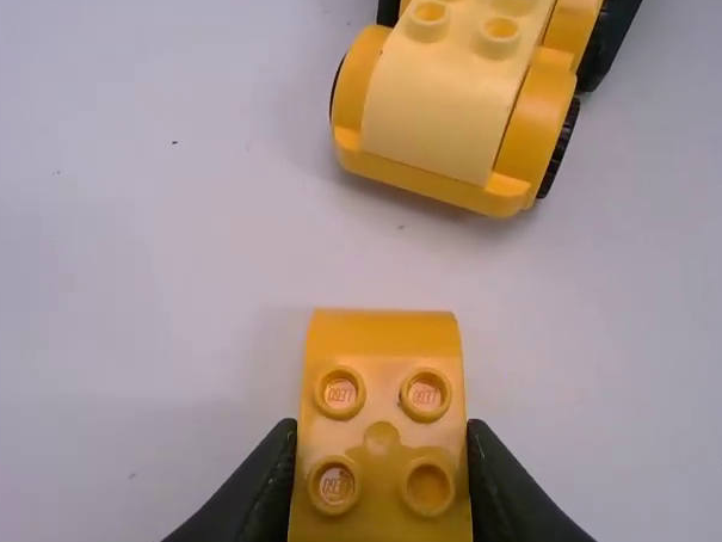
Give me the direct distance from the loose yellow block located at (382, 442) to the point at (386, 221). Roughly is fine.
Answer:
6 centimetres
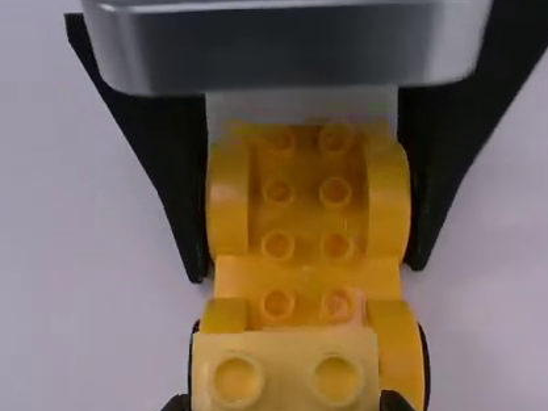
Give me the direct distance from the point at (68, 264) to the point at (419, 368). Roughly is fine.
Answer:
11 centimetres
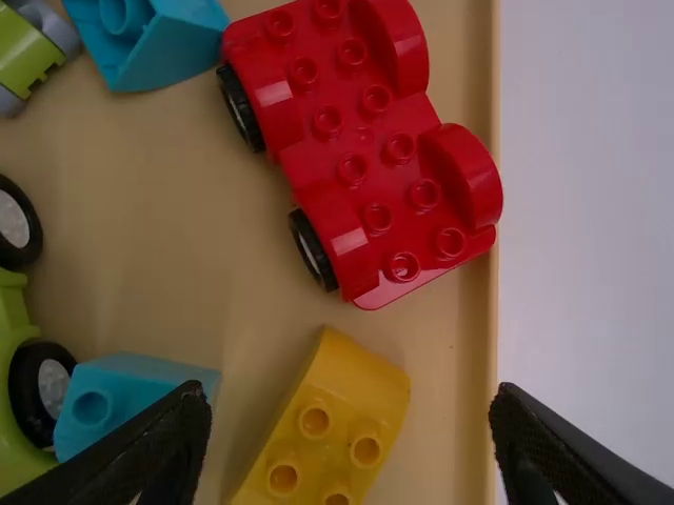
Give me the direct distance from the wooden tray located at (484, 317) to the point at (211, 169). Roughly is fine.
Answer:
11 centimetres
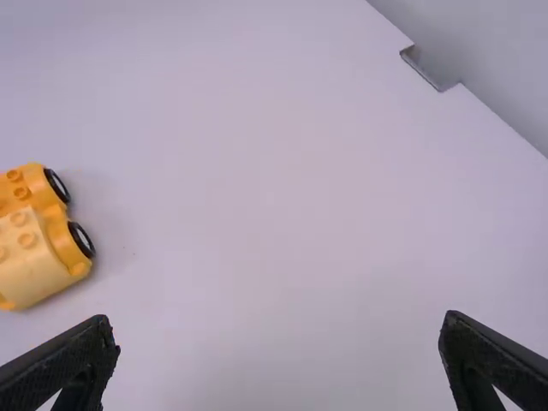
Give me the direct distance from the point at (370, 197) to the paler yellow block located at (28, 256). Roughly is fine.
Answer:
24 centimetres
